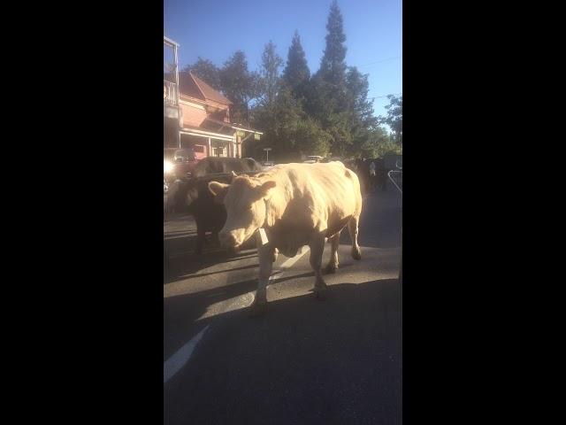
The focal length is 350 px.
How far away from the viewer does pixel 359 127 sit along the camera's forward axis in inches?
64.9

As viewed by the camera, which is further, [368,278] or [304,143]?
[368,278]

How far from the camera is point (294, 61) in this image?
1.33 metres

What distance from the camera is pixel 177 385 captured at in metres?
1.67

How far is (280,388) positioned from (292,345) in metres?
0.47

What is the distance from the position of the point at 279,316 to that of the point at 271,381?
862 millimetres

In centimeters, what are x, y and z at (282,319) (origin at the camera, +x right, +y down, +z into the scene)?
(0, 78, 254)

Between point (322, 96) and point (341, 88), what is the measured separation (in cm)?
29

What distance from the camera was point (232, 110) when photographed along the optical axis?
2.10 metres

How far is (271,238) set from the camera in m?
2.77

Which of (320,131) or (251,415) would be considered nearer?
(251,415)

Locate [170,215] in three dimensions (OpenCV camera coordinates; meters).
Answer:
(-0.66, 0.02, 2.05)

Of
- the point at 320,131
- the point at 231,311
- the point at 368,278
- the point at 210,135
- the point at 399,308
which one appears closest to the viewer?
the point at 399,308

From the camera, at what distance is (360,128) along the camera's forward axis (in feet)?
5.45

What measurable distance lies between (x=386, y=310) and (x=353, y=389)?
40 centimetres

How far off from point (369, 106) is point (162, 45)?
2.56 ft

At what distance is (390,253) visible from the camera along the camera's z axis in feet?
10.2

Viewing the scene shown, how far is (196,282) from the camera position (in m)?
2.96

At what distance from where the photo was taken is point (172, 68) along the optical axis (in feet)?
3.94

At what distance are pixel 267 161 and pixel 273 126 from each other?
0.47 meters

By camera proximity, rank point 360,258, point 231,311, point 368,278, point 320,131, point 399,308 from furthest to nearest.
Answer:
point 360,258 → point 368,278 → point 231,311 → point 320,131 → point 399,308

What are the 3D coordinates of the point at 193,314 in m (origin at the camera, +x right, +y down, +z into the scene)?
(-0.66, 0.75, 2.56)

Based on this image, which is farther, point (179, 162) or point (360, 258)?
point (360, 258)
